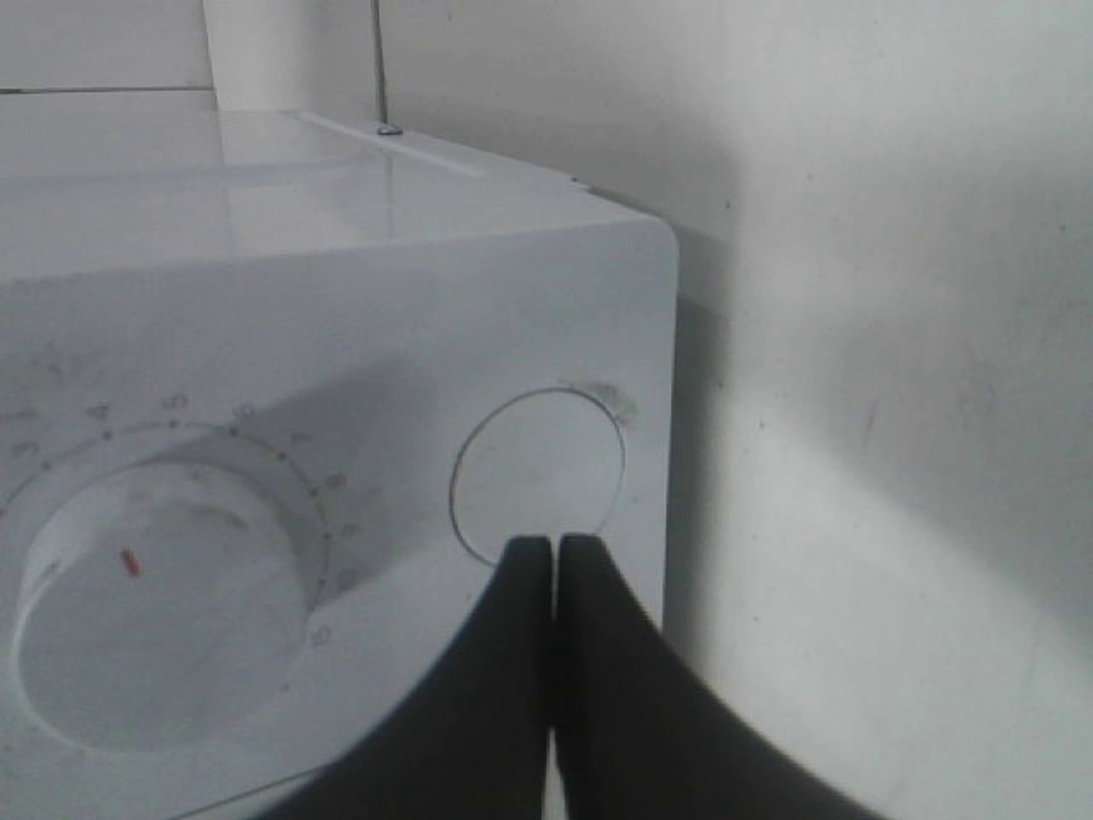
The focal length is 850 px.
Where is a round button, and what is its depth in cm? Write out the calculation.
Position in the image: (538, 463)
Opposite edges: (451, 495), (621, 445)
Size in pixels = √((621 - 451)² + (495 - 445)²) = 177 px
Real size ≈ 3.4 cm
Distance from the camera = focal length · real size / size in pixels = 850 · 3.4 / 177 = 16.3 cm
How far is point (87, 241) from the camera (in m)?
0.133
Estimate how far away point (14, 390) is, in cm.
11.7
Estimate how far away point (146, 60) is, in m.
0.802
